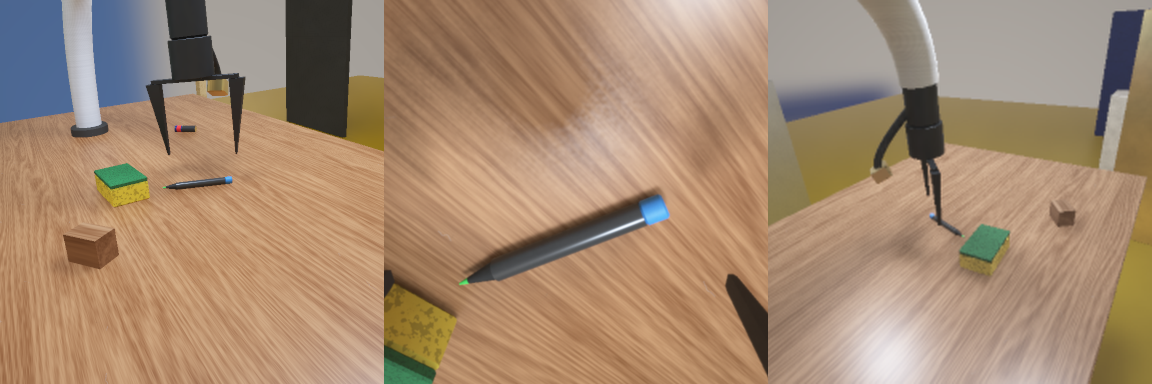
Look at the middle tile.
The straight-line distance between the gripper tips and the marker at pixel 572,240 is 0.039 m.
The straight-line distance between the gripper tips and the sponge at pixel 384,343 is 0.099 m.
